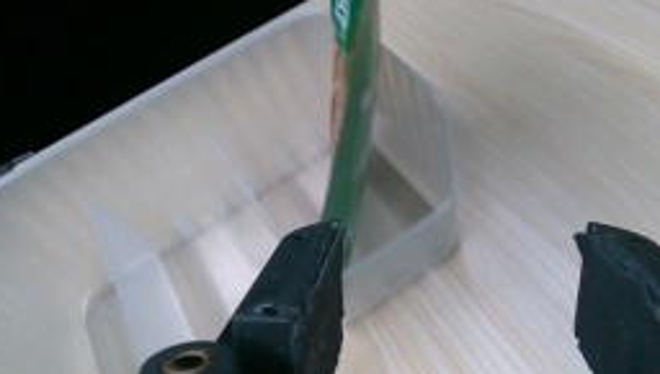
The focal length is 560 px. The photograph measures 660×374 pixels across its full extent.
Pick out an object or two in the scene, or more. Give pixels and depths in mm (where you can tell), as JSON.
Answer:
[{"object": "container", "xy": [16, 223], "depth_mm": 322}, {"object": "pouch", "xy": [357, 68]}]

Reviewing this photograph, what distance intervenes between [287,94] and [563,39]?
0.20 m

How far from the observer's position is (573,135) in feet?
1.08

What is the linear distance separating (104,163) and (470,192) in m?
0.21

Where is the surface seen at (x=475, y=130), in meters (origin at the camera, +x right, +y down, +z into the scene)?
(0.095, -0.037, 0.357)

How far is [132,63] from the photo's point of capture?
37.76 inches

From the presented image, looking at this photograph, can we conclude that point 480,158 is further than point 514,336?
Yes

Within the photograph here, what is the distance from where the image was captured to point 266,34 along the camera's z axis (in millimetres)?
330

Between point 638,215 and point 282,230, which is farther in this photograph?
point 282,230

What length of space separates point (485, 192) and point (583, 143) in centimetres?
6.7

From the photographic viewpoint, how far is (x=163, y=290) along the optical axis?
1.161ft

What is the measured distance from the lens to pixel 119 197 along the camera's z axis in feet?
1.12

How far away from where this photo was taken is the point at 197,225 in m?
0.37

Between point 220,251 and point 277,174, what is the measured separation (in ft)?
0.20

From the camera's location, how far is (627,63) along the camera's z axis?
352mm

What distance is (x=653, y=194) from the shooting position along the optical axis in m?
0.28

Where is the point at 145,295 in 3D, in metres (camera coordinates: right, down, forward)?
(-0.111, 0.066, 0.356)

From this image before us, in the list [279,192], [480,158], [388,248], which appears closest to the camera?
[388,248]
